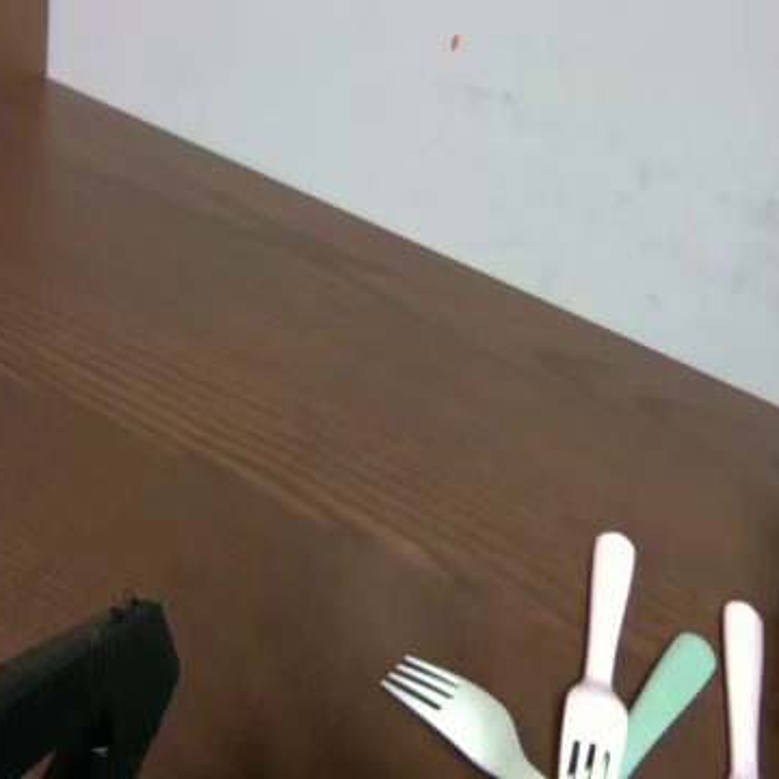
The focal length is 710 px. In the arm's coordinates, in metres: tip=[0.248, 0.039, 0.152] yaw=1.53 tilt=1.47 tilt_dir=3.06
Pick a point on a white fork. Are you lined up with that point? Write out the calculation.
White fork: pixel (598, 715)
Going straight down, the gripper lands: below the image
Gap right in the image: about 0.113 m
Gap up in the image: about 0.118 m
Image right, in the arm's axes = (cos(yaw), sin(yaw)) = (cos(1.53), sin(1.53)) = (0.041, 0.999)
Image up, in the arm's axes = (-sin(yaw), cos(yaw)) = (-0.999, 0.041)
Move = gap right * image right + gap up * image up = 0.113 * (0.041, 0.999) + 0.118 * (-0.999, 0.041) = (-0.113, 0.118) m
Target = tip + move = (0.248, 0.039) + (-0.113, 0.118) = (0.135, 0.157) m
Distance to move = sqrt((-0.113)^2 + 0.118^2) = 0.163 m
Lined up (within 0.02 m)? 0.163 >= 0.02, so no
